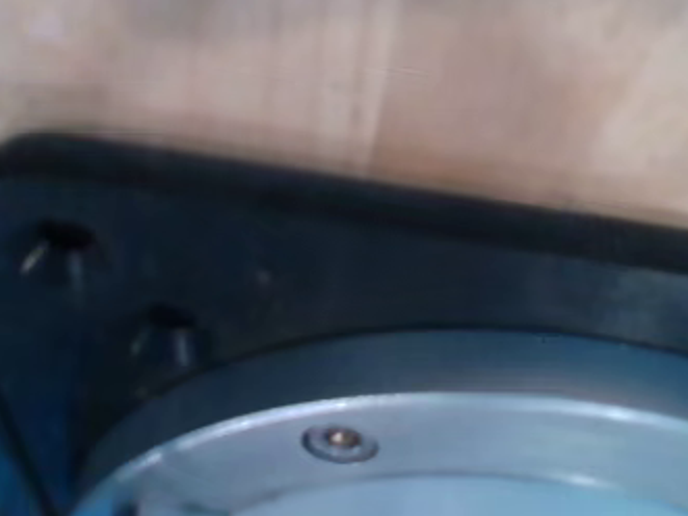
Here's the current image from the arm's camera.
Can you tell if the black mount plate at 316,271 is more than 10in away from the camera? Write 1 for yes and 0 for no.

0

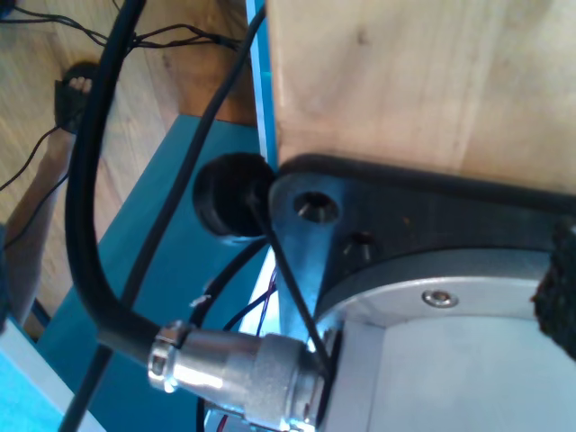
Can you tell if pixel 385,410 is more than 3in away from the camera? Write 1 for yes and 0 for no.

1

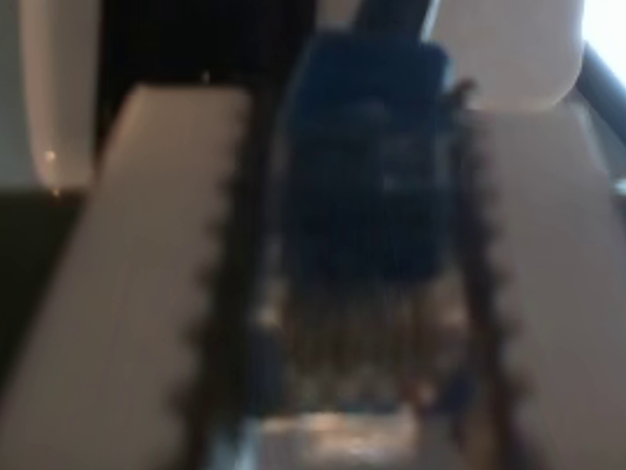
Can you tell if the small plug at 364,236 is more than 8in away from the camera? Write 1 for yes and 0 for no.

0

